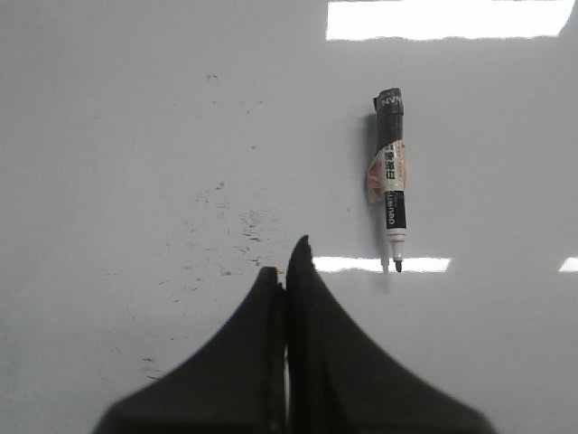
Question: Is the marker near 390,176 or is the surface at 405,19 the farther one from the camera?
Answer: the surface at 405,19

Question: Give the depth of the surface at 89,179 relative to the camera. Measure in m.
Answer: 0.343 m

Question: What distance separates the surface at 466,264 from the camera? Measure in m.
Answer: 0.339 m

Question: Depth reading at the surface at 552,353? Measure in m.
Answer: 0.328 m

